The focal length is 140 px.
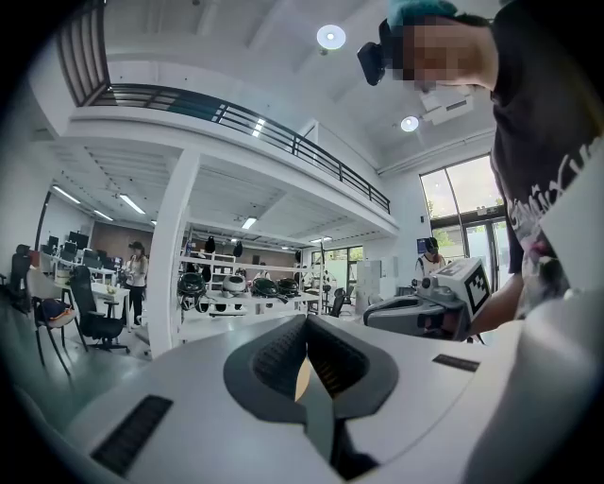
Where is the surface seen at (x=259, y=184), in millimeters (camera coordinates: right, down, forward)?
(-817, -1076, 2480)

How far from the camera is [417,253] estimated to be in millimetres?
3606

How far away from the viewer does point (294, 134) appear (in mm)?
2381

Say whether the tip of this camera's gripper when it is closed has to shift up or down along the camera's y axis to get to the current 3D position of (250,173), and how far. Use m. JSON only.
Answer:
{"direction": "up", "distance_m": 1.012}

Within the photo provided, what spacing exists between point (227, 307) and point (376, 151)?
20.106ft

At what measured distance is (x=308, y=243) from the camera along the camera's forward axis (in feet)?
7.26

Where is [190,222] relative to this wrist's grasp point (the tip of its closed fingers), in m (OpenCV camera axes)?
(-1.277, -0.279, 1.242)

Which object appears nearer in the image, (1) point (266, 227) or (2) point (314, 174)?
(2) point (314, 174)

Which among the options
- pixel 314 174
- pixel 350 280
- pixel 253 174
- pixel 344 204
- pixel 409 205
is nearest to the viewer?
pixel 253 174

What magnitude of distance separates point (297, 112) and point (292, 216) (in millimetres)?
2801

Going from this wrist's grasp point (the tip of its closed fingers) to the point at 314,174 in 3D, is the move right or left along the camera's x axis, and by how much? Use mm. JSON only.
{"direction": "right", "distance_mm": 183}

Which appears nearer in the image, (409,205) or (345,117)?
(345,117)

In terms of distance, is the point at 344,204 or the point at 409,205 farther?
the point at 409,205

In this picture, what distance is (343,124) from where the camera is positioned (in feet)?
10.99

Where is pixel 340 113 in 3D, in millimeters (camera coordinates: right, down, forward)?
(1018, -3528, 3050)

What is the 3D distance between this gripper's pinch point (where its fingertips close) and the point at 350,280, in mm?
6049

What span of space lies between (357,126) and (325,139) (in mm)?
1332

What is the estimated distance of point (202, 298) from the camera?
4.329ft

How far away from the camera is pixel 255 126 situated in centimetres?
211.6

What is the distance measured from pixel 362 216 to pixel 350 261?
124.93 inches

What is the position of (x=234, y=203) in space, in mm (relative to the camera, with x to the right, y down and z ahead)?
(-1649, -939, 3177)

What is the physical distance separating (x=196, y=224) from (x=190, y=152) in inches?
34.98

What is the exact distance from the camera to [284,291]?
2.07 m

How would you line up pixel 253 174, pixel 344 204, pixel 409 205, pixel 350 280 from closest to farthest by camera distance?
pixel 253 174 < pixel 344 204 < pixel 409 205 < pixel 350 280

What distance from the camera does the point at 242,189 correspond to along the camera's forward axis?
2.61 metres

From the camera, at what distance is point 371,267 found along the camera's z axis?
444.8cm

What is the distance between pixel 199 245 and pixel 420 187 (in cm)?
885.6
